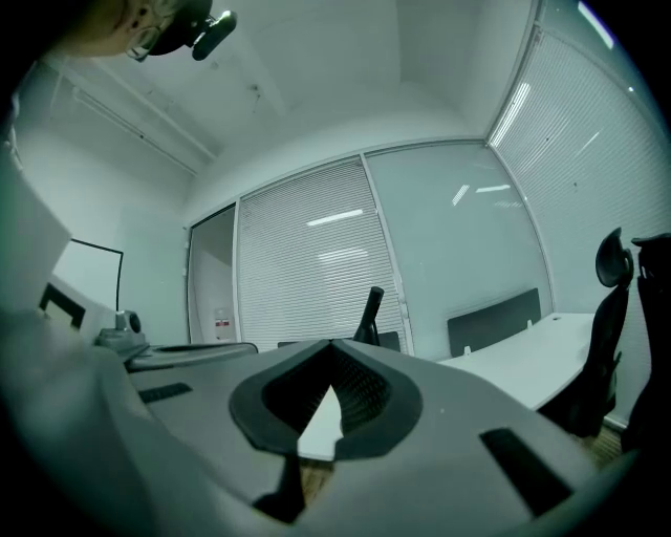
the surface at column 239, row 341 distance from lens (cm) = 110.7
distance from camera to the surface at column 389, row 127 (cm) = 114.5
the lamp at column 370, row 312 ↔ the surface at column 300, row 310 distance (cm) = 67.1
